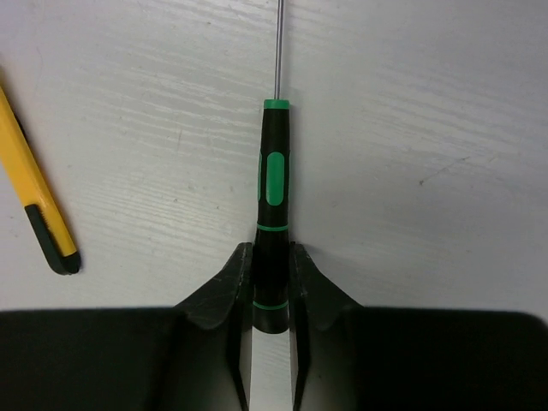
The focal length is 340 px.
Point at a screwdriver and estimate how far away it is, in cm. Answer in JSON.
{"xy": [271, 247], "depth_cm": 13.6}
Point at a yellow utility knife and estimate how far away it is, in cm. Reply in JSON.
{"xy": [52, 233], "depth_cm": 15.6}
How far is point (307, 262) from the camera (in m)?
0.114
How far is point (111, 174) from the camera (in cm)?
15.1
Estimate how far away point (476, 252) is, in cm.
13.8
